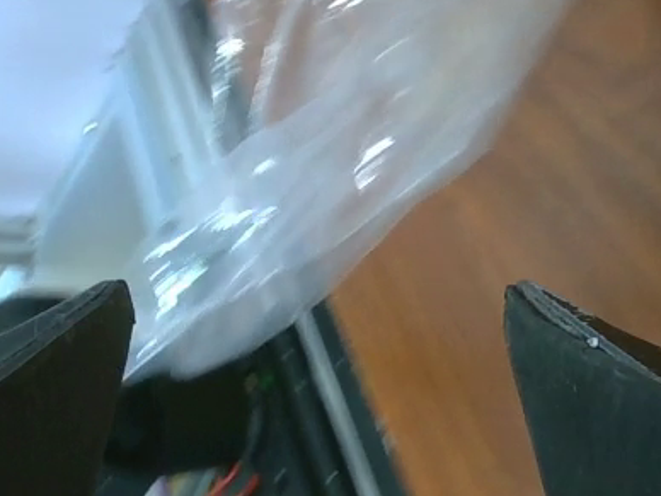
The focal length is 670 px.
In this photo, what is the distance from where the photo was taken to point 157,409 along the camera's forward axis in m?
0.298

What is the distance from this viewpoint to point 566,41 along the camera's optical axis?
0.784 feet

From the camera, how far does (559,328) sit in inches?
4.57

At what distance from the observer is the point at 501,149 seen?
258 mm

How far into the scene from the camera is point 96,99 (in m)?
0.542

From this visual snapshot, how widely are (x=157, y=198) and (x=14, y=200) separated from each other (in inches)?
8.82

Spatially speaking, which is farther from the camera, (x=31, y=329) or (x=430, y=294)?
(x=430, y=294)

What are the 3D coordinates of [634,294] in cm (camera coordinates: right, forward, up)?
(9.8, 21.8, -1.5)

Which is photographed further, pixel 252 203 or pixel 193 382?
pixel 252 203

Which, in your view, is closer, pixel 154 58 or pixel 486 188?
pixel 486 188

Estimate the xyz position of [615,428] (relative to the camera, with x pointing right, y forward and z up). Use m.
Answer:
(0.040, 0.095, -0.025)

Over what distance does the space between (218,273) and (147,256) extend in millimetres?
95

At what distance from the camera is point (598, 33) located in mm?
230

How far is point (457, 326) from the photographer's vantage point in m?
0.271

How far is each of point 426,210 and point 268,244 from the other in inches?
3.91

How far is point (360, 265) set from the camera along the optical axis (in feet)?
1.030

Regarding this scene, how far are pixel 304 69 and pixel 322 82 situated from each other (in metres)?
0.021

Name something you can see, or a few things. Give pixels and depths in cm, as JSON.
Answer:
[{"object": "bag", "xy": [341, 84], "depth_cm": 32.5}]
